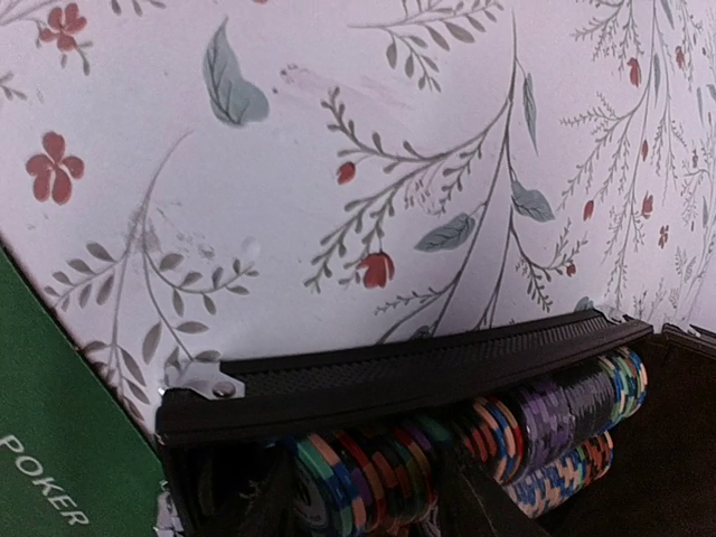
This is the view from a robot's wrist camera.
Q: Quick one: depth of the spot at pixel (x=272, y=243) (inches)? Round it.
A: ~4 inches
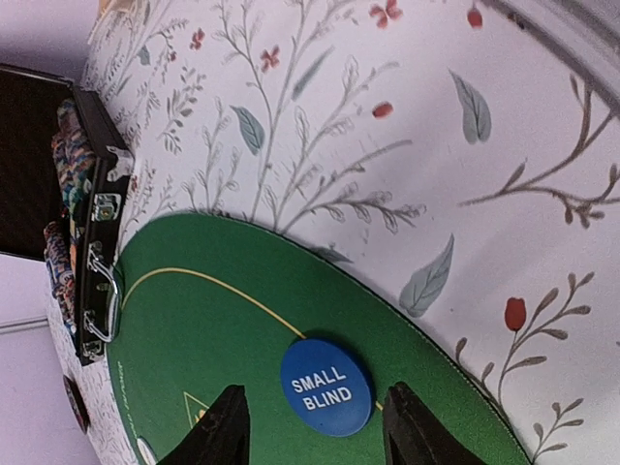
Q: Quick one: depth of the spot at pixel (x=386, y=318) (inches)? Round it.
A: ~5 inches
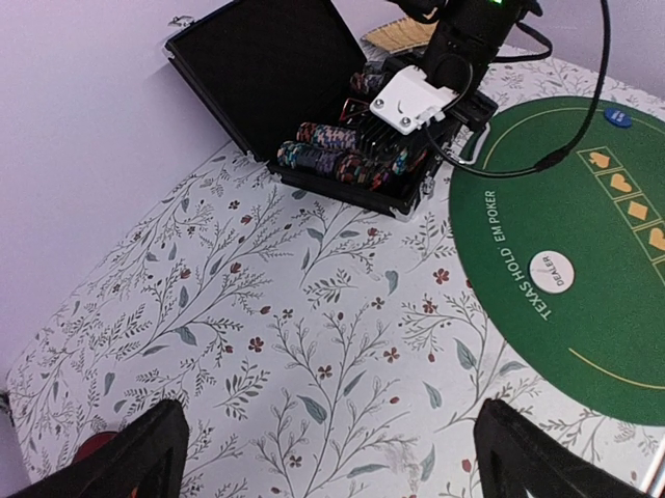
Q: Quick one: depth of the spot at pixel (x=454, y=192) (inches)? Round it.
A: ~15 inches
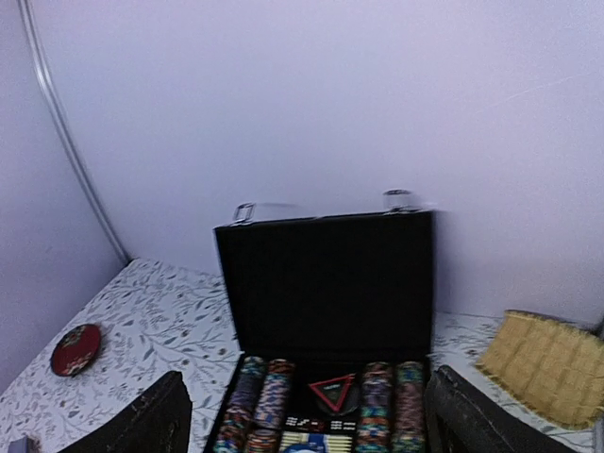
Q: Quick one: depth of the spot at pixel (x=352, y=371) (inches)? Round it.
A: ~17 inches
